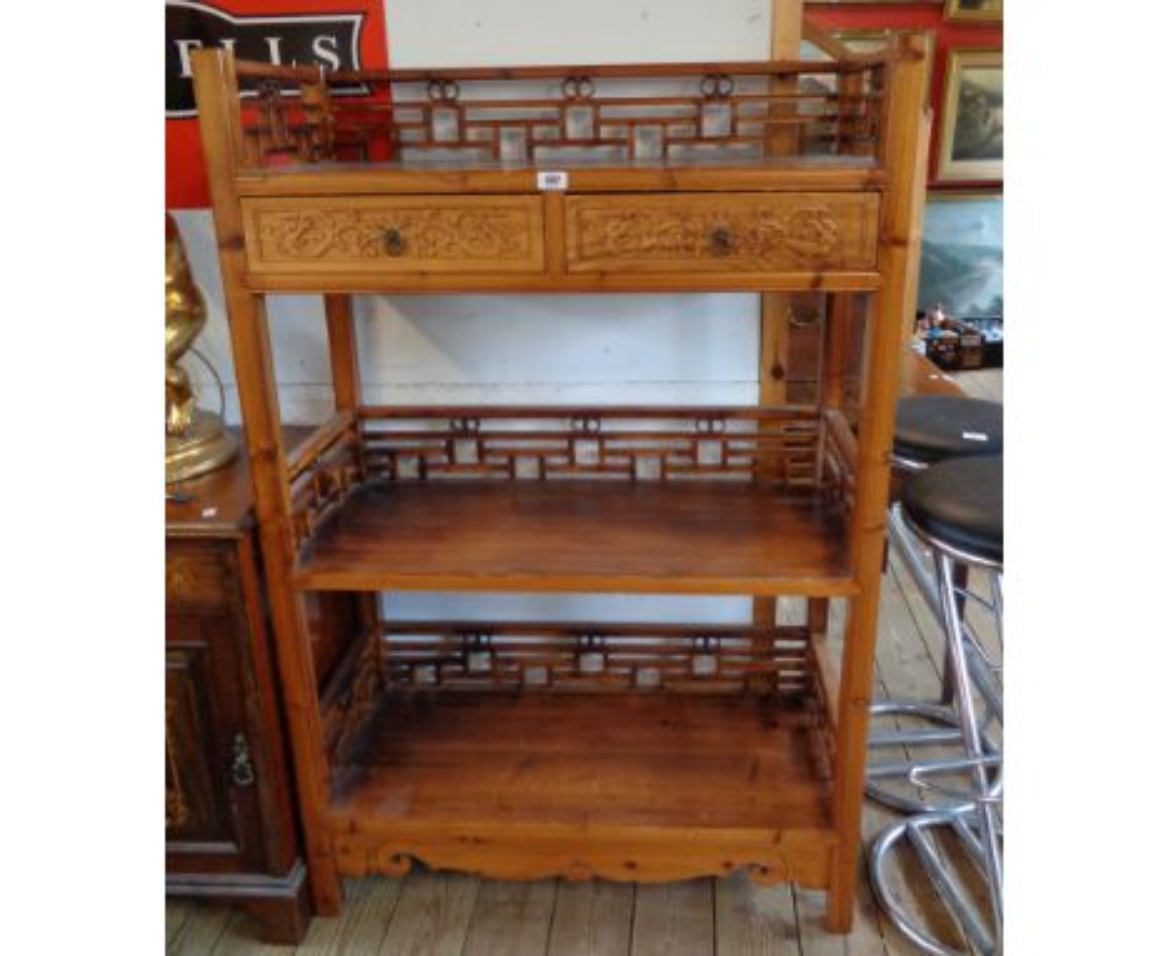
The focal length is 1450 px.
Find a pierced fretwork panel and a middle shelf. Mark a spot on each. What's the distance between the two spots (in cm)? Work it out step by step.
Pierced fretwork panel: pixel (564, 113), depth ≈ 225.4 cm
Middle shelf: pixel (576, 501), depth ≈ 236.2 cm
Offset across the image ≈ 60.6 cm
Depth offset = 236.2 - 225.4 = 10.8 cm
Total distance = sqrt(offset across the image^2 + depth offset^2) = sqrt(60.6^2 + 10.8^2) = 61.6 cm
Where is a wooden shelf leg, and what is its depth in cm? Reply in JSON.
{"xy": [879, 464], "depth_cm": 199.0}
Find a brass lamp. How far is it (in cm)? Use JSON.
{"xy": [183, 411], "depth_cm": 222.0}
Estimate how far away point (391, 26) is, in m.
2.274
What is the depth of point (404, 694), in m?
2.562
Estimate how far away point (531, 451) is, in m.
2.451
